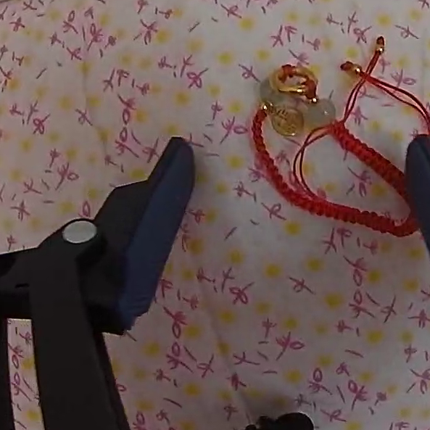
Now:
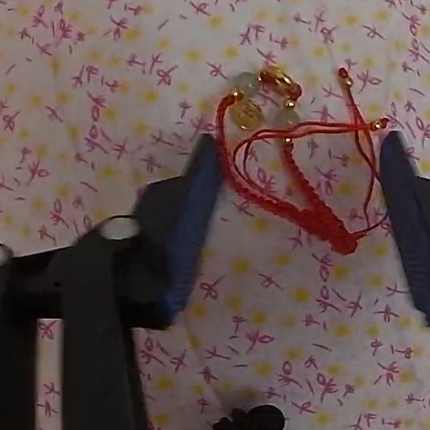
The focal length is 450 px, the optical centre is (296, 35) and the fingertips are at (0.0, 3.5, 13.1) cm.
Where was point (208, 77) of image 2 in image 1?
[240, 79]
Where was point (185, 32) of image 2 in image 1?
[217, 35]
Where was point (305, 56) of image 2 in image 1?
[338, 57]
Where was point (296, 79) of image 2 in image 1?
[328, 80]
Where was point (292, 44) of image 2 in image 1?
[325, 45]
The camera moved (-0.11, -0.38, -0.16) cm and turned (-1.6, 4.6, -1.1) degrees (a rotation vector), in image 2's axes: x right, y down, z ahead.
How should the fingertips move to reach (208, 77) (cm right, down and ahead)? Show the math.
Match in image 1: (240, 79)
Lens distortion: small
With the camera's turn undone = (240, 79) rotated by (1.6, -4.6, 1.1) degrees = (202, 65)
Shift in y = 65 - 77 = -12 px
Pixels from centre = 65 - 35 = 30 px
Depth = (focal length · move down - pixels from centre · move ahead) / shift = (450 · (-0.38) - 30 · (-0.16)) / (-12) = (-171 - (-4.8)) / (-12) = -166.2 / (-12) = 13.8 cm
Right of the camera = (x - centre x) · depth / focal length = (208 - 296) · 13.8 / 450 = -2.7 cm
Down from the camera = (y - centre y) · depth / focal length = (77 - 35) · 13.8 / 450 = 1.3 cm
From the fingertips = (right, down, depth) - fingertips = (-2.7, 1.3, 13.8) - (0.0, 3.5, 13.1) = (-2.7, -2.2, 0.7) cm
Would closing now pinch that exact spot? no
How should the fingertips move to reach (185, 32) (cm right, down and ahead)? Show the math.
Match in image 1: (217, 35)
Lens distortion: small
With the camera's turn undone = (217, 35) rotated by (1.6, -4.6, 1.1) degrees = (179, 20)
Shift in y = 20 - 32 = -12 px
Pixels from centre = 20 - 35 = -15 px
Depth = (focal length · move down - pixels from centre · move ahead) / shift = (450 · (-0.38) - (-15) · (-0.16)) / (-12) = (-171 - 2.4) / (-12) = -173.4 / (-12) = 14.5 cm
Right of the camera = (x - centre x) · depth / focal length = (185 - 296) · 14.5 / 450 = -3.6 cm
Down from the camera = (y - centre y) · depth / focal length = (32 - 35) · 14.5 / 450 = -0.1 cm
From the fingertips = (right, down, depth) - fingertips = (-3.6, -0.1, 14.5) - (0.0, 3.5, 13.1) = (-3.6, -3.6, 1.4) cm
Would closing now pinch that exact spot? no
